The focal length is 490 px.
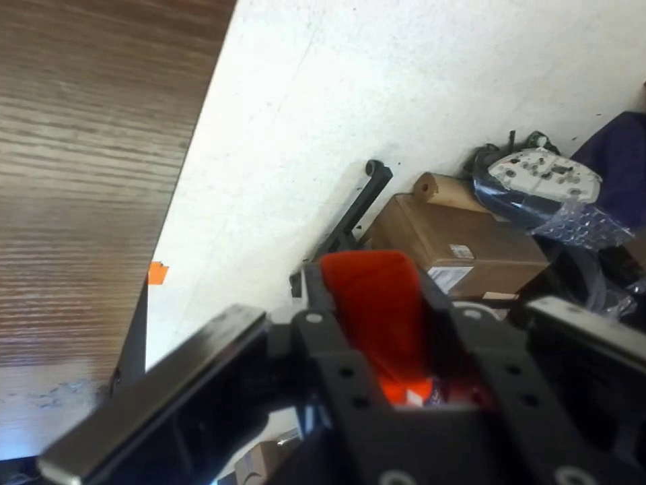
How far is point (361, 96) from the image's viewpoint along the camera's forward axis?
0.819 metres

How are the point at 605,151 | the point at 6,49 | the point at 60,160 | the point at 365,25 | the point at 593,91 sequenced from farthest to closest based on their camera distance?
the point at 605,151, the point at 593,91, the point at 365,25, the point at 60,160, the point at 6,49

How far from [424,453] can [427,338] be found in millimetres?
68

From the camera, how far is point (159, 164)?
0.166 meters

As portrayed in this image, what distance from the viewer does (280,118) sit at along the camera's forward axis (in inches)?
31.64

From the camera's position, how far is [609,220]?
1.139m

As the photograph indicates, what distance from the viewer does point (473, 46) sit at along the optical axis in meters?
0.808

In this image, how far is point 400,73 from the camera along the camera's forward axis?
806 millimetres

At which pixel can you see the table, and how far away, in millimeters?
(9,169), 144 millimeters

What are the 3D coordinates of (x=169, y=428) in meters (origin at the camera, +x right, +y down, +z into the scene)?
(-0.028, 0.033, 0.087)

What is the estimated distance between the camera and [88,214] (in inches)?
6.70

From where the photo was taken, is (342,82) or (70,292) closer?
(70,292)

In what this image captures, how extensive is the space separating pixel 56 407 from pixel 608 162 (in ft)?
3.977

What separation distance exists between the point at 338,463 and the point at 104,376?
0.232 metres

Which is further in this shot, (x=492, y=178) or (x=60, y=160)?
(x=492, y=178)

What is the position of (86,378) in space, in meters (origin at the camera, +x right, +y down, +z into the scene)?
(-0.130, 0.075, 0.262)

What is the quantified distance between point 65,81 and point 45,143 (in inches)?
0.86

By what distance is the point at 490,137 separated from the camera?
38.89 inches
